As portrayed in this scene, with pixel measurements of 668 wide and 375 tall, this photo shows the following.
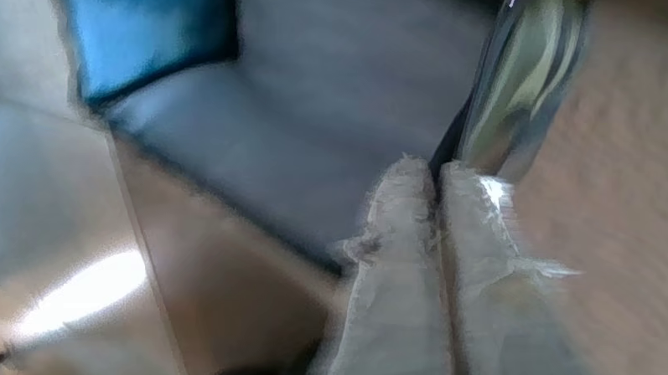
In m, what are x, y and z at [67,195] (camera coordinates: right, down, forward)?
(-0.444, 0.015, 0.957)

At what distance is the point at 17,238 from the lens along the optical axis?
1242 millimetres

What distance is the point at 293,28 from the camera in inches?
18.63

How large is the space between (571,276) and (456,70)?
7.05 inches

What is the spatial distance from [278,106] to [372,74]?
3.37 inches

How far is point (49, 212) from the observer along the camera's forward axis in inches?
41.43

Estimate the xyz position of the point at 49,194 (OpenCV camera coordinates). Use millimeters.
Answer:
(-498, 14, 1009)

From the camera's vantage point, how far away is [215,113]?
1.435 feet

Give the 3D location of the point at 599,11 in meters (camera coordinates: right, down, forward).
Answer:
(0.160, -0.107, 0.318)

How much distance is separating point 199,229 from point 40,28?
35.0cm

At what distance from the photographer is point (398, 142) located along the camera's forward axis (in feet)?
1.429

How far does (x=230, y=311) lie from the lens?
0.771 meters

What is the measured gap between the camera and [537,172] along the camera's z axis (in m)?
0.385

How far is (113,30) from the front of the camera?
0.413 m

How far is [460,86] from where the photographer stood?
0.388 metres

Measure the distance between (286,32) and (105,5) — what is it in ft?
0.469

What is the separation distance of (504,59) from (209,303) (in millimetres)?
669

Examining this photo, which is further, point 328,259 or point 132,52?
point 132,52

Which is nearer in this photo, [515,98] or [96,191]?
[515,98]

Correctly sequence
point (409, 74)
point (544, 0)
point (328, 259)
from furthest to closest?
point (409, 74) → point (328, 259) → point (544, 0)

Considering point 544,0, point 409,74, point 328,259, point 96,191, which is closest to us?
point 544,0

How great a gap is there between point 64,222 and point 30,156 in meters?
0.126

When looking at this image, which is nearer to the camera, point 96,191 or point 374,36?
point 374,36
